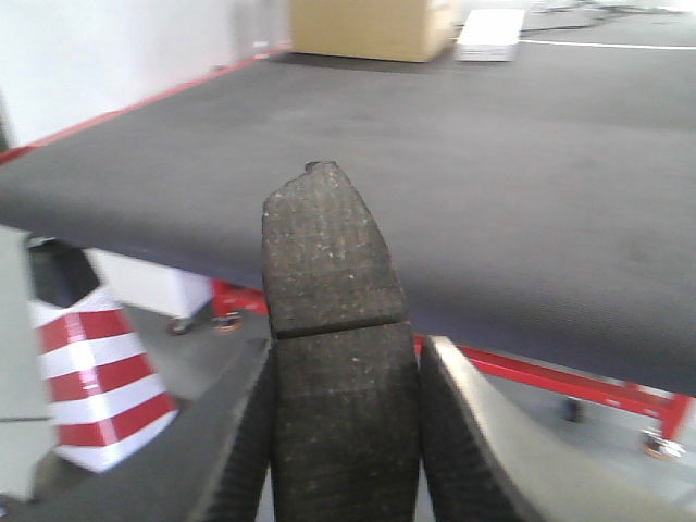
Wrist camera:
Find the distance between point (129, 356) and the camera. No need to be exact.
4 ft.

Point (85, 323) is how far from the camera? No need to be exact.
4 ft.

What's the camera-distance offset of point (530, 20) beyond point (53, 471)? No need to be exact.
2 ft.

Give me the depth of point (74, 104). No need to be exact.
4 ft.

Point (608, 438) — depth? No need to be exact.
4 ft.

Work out how far point (53, 471) is from point (74, 104). No need to be exact.
3 ft.

Is the separation between point (169, 485) and the camera under 0.3 ft?
Yep.

Measure how far point (530, 20) and point (169, 485) are from each other. No need to be exact.
7 ft.

